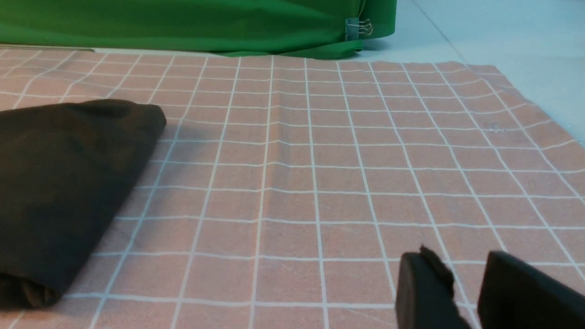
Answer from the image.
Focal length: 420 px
- camera-to-spot at (533, 41) distance (inches): 28.7
- the spot at (325, 46)/the spot at (290, 152) farther from lens: spot at (325, 46)
- measured depth of the spot at (11, 87) (inches): 20.1
- the spot at (50, 265) depth (from camera) (inches): 10.5
- the spot at (42, 196) to the spot at (11, 87) dist (inches): 10.8
